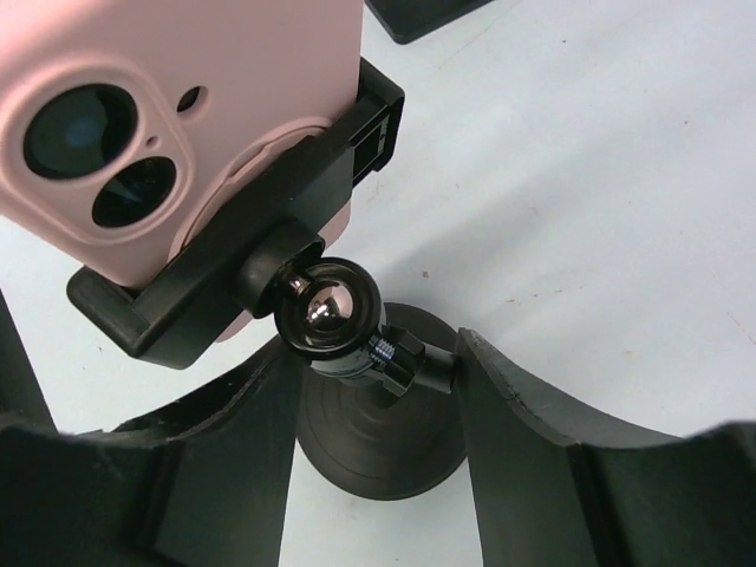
If you start at the stand @ column 378, row 454 and move toward the shiny chrome ball joint @ column 325, row 308 in the picture, do you go down or up?
up
Do your fingertips sit right of the shiny chrome ball joint @ column 325, row 308? Answer yes or no.
yes
